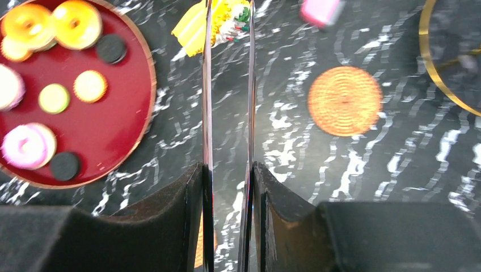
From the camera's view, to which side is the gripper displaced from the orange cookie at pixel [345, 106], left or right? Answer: left
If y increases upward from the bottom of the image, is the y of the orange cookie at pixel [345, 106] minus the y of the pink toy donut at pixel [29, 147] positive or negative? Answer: positive
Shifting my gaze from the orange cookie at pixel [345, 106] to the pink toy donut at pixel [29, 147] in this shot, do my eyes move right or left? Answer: left
